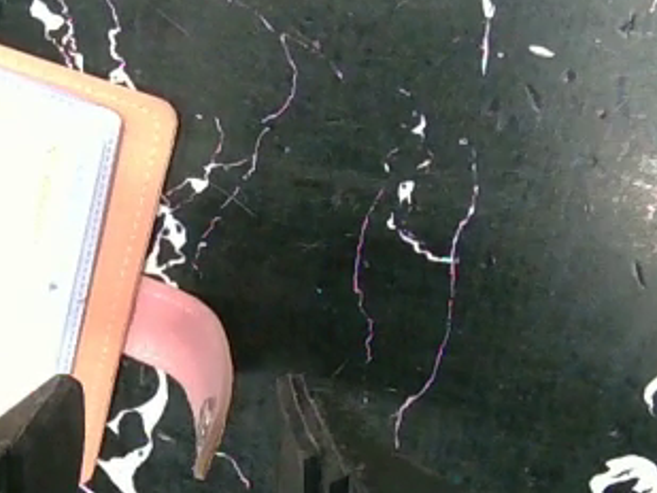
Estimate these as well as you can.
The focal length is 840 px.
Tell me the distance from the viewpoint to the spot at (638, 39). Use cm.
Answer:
~15.8 cm
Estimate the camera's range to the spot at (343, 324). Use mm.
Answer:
~186 mm
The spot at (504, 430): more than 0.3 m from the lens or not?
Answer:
nope
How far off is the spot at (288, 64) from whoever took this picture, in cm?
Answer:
~17.0 cm
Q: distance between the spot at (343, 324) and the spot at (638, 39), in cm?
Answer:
~8.0 cm
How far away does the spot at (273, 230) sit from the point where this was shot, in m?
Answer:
~0.182 m
